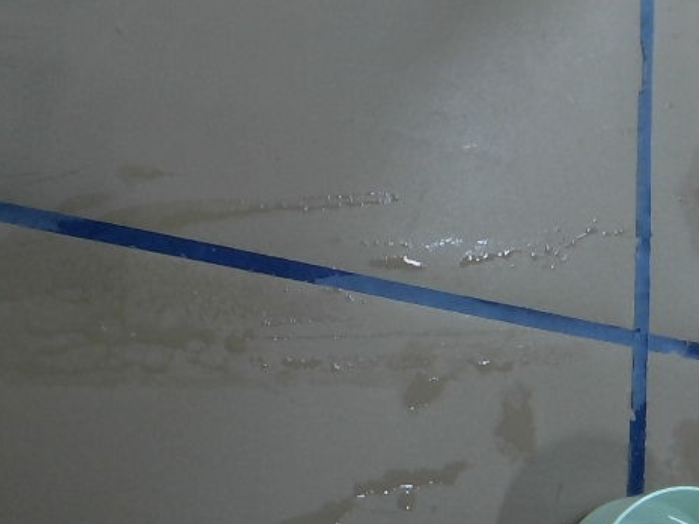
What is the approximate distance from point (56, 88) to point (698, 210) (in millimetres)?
380

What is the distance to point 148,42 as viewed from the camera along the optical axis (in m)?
0.364

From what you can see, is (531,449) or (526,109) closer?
(531,449)

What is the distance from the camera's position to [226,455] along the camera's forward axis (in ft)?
1.095

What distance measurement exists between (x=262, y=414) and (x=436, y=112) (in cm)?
19.7

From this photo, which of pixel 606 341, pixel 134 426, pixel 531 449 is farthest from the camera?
pixel 606 341

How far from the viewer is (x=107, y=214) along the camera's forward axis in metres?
0.340

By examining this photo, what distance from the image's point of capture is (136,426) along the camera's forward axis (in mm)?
324

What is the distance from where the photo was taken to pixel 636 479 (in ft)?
1.301

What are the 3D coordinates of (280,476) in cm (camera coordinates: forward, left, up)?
(33.9, 3.3, -10.5)

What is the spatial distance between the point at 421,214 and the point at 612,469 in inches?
6.91

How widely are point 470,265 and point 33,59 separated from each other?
0.253 meters

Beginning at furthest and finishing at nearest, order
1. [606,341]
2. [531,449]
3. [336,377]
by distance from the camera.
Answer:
[606,341] > [531,449] > [336,377]

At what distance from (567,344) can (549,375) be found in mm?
22

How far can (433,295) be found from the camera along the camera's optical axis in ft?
1.257

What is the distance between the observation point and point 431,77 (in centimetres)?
41.1

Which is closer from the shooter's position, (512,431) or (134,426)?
(134,426)

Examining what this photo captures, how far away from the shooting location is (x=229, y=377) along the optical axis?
0.342 meters

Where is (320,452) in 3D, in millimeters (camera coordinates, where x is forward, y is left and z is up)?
(348, 15, -95)

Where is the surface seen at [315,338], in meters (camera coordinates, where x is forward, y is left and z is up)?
(0.359, 0.017, -0.039)

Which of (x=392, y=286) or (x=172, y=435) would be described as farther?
(x=392, y=286)

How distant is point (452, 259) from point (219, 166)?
0.449ft

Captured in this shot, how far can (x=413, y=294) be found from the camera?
380 mm
